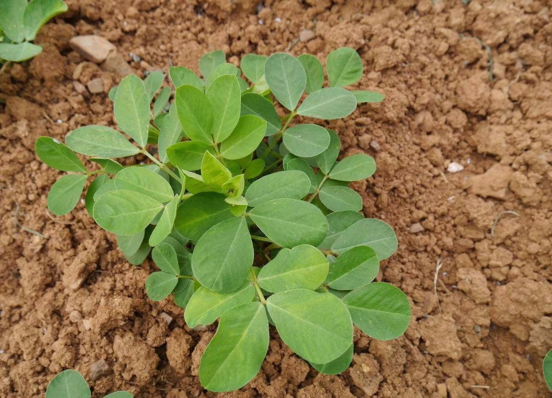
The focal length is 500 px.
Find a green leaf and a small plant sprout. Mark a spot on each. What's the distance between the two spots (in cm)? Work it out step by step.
Green leaf: pixel (235, 348), depth ~ 22.3 cm
Small plant sprout: pixel (243, 207), depth ~ 24.1 cm
Gap in the image plane ~ 6.2 cm
Depth gap = 24.1 - 22.3 = 1.8 cm
Distance = sqrt(gap in the image plane**2 + depth gap**2) = sqrt(6.2**2 + 1.8**2) = 6.5 cm
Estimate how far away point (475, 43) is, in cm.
35.5
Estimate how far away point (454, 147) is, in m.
0.348
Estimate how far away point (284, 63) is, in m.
0.291
